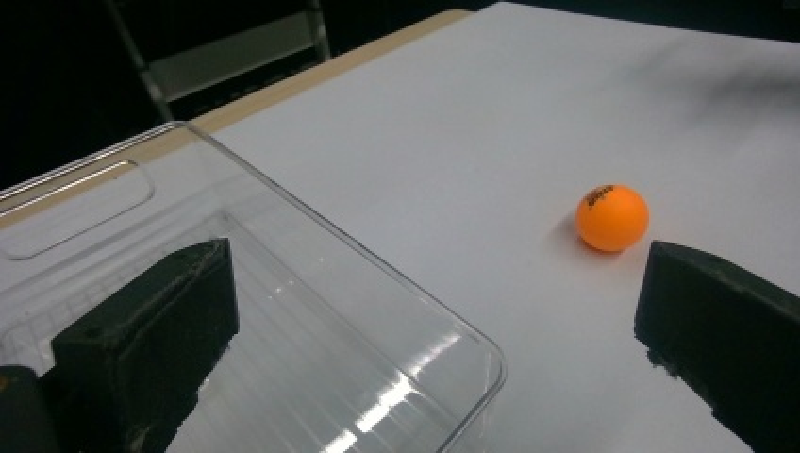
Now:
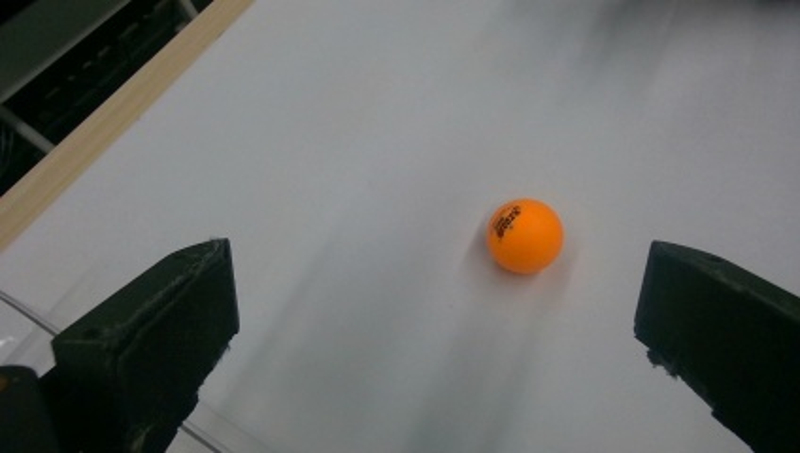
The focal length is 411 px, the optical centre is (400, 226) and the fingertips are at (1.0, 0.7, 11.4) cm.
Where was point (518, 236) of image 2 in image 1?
[606, 210]
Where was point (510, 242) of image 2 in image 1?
[597, 213]
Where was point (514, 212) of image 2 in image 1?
[607, 188]
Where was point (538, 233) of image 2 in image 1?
[625, 211]
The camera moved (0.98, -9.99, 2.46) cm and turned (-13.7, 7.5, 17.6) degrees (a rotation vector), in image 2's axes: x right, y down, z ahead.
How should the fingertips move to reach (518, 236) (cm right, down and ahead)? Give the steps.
In image 1: (606, 210)
Lens distortion: small
With the camera's turn undone = (606, 210) rotated by (13.7, -7.5, -17.6) degrees = (523, 59)
Shift in y = 59 − 236 = -177 px
Pixels from centre = 59 − 226 = -167 px
Depth = (focal length × move down − pixels from centre × move ahead) ÷ shift = (411 × (-9.99) − (-167) × 2.46) ÷ (-177) = (-4105.89 − (-410.82)) ÷ (-177) = -3695.07 ÷ (-177) = 20.9 cm
Right of the camera = (x − centre x) × depth ÷ focal length = (518 − 400) × 20.9 ÷ 411 = 6.0 cm
Down from the camera = (y − centre y) × depth ÷ focal length = (236 − 226) × 20.9 ÷ 411 = 0.5 cm
From the fingertips = (right, down, depth) − fingertips = (6.0, 0.5, 20.9) − (1.0, 0.7, 11.4) = (5.0, -0.2, 9.5) cm
Between the fingers? no
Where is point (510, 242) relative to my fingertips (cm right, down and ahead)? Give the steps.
In image 1: (597, 213)
Lens distortion: small
With the camera's turn undone = (597, 213) rotated by (13.7, -7.5, -17.6) degrees = (515, 65)
Shift in y = 65 − 242 = -177 px
Pixels from centre = 65 − 226 = -161 px
Depth = (focal length × move down − pixels from centre × move ahead) ÷ shift = (411 × (-9.99) − (-161) × 2.46) ÷ (-177) = (-4105.89 − (-396.06)) ÷ (-177) = -3709.83 ÷ (-177) = 21.0 cm
Right of the camera = (x − centre x) × depth ÷ focal length = (510 − 400) × 21.0 ÷ 411 = 5.6 cm
Down from the camera = (y − centre y) × depth ÷ focal length = (242 − 226) × 21.0 ÷ 411 = 0.8 cm
From the fingertips = (right, down, depth) − fingertips = (5.6, 0.8, 21.0) − (1.0, 0.7, 11.4) = (4.6, 0.1, 9.6) cm
Between the fingers? no
